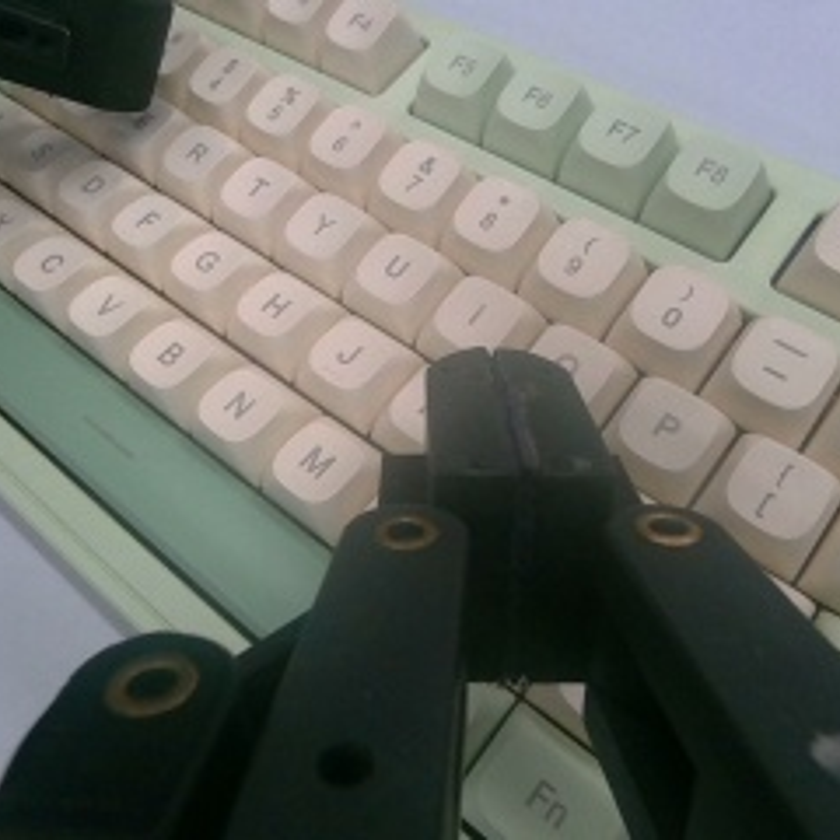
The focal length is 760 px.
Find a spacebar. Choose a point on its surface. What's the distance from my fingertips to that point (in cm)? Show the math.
Where the fingertips would meet: pixel (496, 464), depth ~ 11.2 cm
Spacebar: pixel (239, 551), depth ~ 12.3 cm
Forward = object depth - fingertip depth = 12.3 - 11.2 = 1.1 cm
Right of the fingertips ~ -4.1 cm
Down from the fingertips ~ 1.5 cm
Distance = sqrt(forward**2 + right**2 + down**2) = sqrt(1.1**2 + (-4.1)**2 + 1.5**2) = 4.5 cm
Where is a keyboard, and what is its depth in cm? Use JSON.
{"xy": [152, 295], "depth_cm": 14.9}
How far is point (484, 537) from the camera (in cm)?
7.7
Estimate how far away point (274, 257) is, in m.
0.153
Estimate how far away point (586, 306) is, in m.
0.132
